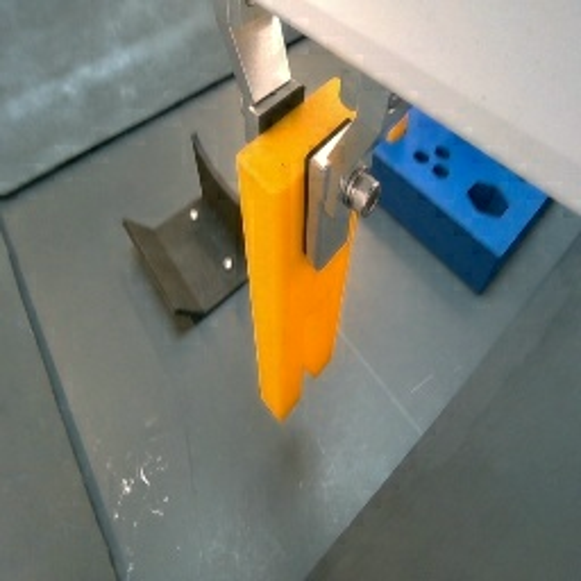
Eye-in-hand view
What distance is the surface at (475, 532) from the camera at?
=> 21.9 centimetres
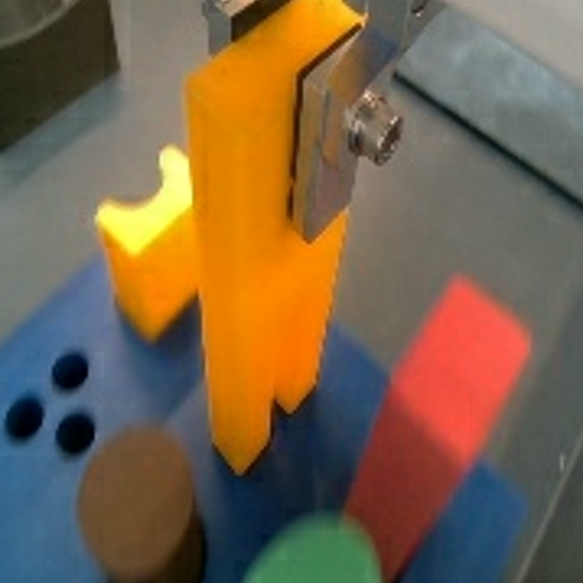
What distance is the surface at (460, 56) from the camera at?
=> 42.9 centimetres
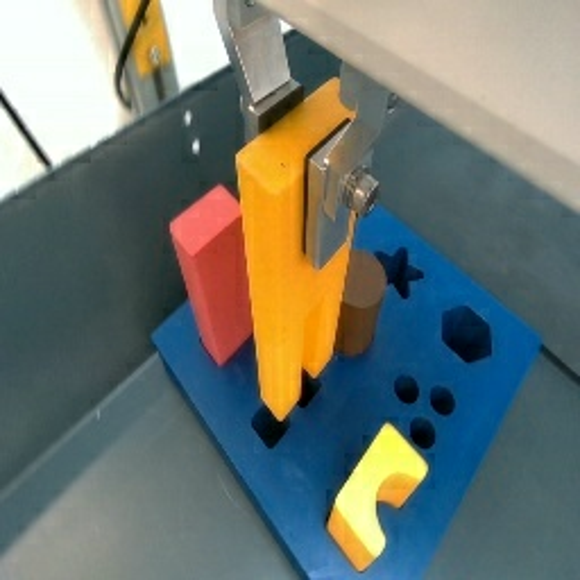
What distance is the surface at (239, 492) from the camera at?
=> 28.3 centimetres
